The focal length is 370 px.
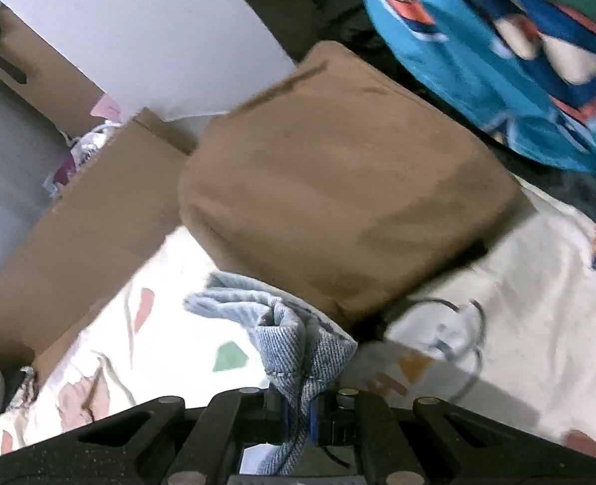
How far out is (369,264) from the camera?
0.303 meters

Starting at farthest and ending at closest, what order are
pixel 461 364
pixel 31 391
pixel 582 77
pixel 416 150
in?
1. pixel 31 391
2. pixel 416 150
3. pixel 461 364
4. pixel 582 77

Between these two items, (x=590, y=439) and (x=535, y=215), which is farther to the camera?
(x=535, y=215)

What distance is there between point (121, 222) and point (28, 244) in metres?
0.220

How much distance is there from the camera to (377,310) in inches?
12.84

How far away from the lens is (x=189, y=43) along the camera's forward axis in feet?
1.515

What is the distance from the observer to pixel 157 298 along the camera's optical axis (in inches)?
21.84

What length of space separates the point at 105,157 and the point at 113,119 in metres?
0.105

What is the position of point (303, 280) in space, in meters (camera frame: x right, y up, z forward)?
(0.005, -0.033, 0.322)

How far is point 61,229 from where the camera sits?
0.582 meters

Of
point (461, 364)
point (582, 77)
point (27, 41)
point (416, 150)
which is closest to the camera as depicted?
point (582, 77)

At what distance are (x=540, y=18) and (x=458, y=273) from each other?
0.219 meters

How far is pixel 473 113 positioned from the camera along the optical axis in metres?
0.324

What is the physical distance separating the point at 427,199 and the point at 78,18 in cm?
50.2

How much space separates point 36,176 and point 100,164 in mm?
302

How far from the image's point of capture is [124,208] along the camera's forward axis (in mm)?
577

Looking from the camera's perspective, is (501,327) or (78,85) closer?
(501,327)

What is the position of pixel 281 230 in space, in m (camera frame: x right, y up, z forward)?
(-0.015, 0.011, 0.338)

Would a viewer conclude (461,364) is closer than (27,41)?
Yes

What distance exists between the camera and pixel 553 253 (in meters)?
0.270

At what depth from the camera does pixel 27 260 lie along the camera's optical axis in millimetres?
610

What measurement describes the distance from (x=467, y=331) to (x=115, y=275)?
2.166 feet

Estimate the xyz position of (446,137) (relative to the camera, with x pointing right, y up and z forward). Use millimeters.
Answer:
(131, 96, 303)
